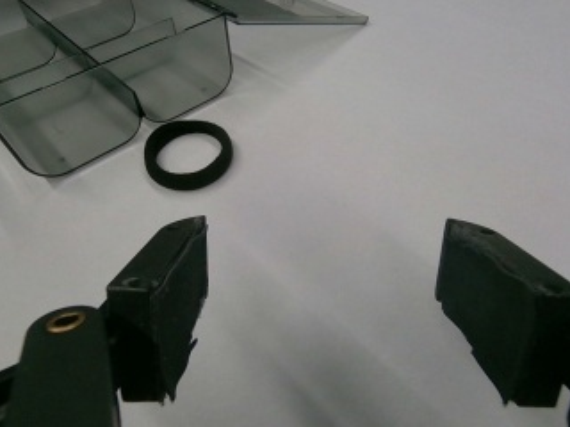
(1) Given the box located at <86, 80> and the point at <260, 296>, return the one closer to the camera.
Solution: the point at <260, 296>
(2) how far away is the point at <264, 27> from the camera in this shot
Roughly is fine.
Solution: 29cm
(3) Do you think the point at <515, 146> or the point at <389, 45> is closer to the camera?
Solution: the point at <515, 146>
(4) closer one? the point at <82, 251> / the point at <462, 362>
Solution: the point at <462, 362>
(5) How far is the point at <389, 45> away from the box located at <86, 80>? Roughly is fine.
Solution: 19cm
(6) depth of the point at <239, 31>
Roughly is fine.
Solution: 29cm
